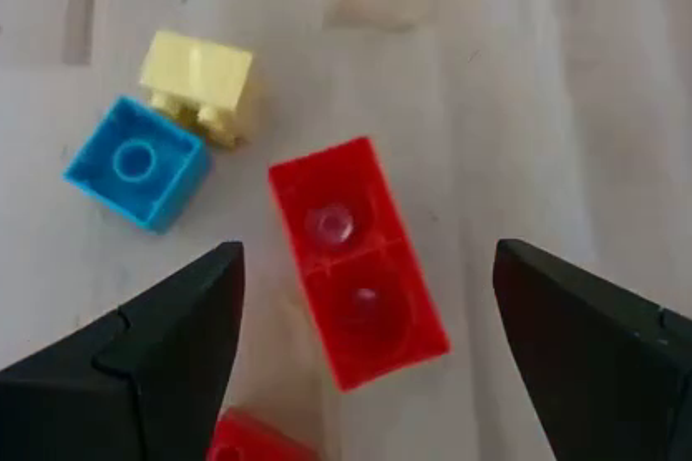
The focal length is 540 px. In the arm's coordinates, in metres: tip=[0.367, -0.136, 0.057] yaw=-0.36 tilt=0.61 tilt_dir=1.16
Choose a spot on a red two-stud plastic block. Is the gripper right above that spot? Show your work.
Red two-stud plastic block: pixel (355, 262)
Where the gripper would land: (360, 273)
Error right in the picture ≈ -0.002 m
Error up in the picture ≈ 0.002 m
Picture right, in the arm's axes = (cos(yaw), sin(yaw)) = (cos(-0.36), sin(-0.36)) = (0.936, -0.352)
Picture up, in the arm's axes = (-sin(yaw), cos(yaw)) = (0.352, 0.936)
Move = error right × picture right + error up × picture up = -0.002 × (0.936, -0.352) + 0.002 × (0.352, 0.936) = (-0.001, 0.003) m
Goal = tip + move = (0.367, -0.136) + (-0.001, 0.003) = (0.366, -0.133) m
Length of the move = √((-0.001)² + 0.003²) = 0.003 m
Lined up (within 0.02 m)? 0.003 < 0.02, so yes
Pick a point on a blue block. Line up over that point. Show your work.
Blue block: pixel (136, 163)
Where the gripper would land: (360, 273)
Error right in the picture ≈ -0.069 m
Error up in the picture ≈ 0.035 m
Picture right, in the arm's axes = (cos(yaw), sin(yaw)) = (cos(-0.36), sin(-0.36)) = (0.936, -0.352)
Picture up, in the arm's axes = (-sin(yaw), cos(yaw)) = (0.352, 0.936)
Move = error right × picture right + error up × picture up = -0.069 × (0.936, -0.352) + 0.035 × (0.352, 0.936) = (-0.052, 0.057) m
Goal = tip + move = (0.367, -0.136) + (-0.052, 0.057) = (0.315, -0.079) m
Length of the move = √((-0.052)² + 0.057²) = 0.077 m
Lined up to begin with (within 0.02 m)? 0.077 ≥ 0.02, so no
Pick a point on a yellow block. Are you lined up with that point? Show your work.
Yellow block: pixel (199, 75)
Where the gripper would land: (360, 273)
Error right in the picture ≈ -0.048 m
Error up in the picture ≈ 0.060 m
Picture right, in the arm's axes = (cos(yaw), sin(yaw)) = (cos(-0.36), sin(-0.36)) = (0.936, -0.352)
Picture up, in the arm's axes = (-sin(yaw), cos(yaw)) = (0.352, 0.936)
Move = error right × picture right + error up × picture up = -0.048 × (0.936, -0.352) + 0.060 × (0.352, 0.936) = (-0.024, 0.073) m
Goal = tip + move = (0.367, -0.136) + (-0.024, 0.073) = (0.343, -0.063) m
Length of the move = √((-0.024)² + 0.073²) = 0.077 m
Lined up (within 0.02 m)? 0.077 ≥ 0.02, so no
